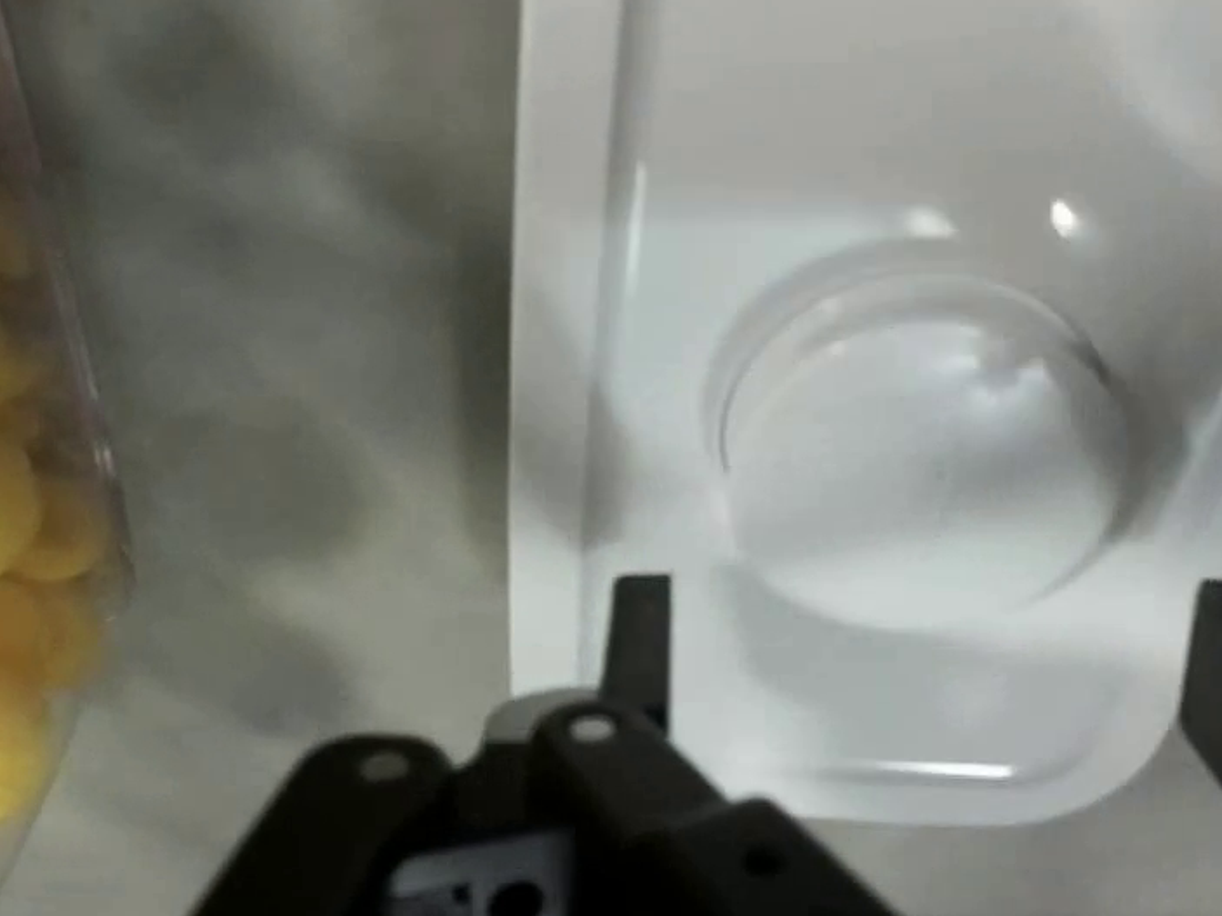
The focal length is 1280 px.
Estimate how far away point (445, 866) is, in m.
0.109
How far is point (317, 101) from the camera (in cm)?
17.0
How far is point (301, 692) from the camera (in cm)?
25.4
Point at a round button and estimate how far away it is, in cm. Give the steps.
Pixel: (922, 438)
Opposite edges: (724, 470), (1124, 430)
Size in pixels = sqrt((1124 - 724)^2 + (470 - 430)^2) = 402 px
Actual size ≈ 6.4 cm
Depth = focal length * actual size / size in pixels = 1280 * 6.4 / 402 = 20.4 cm
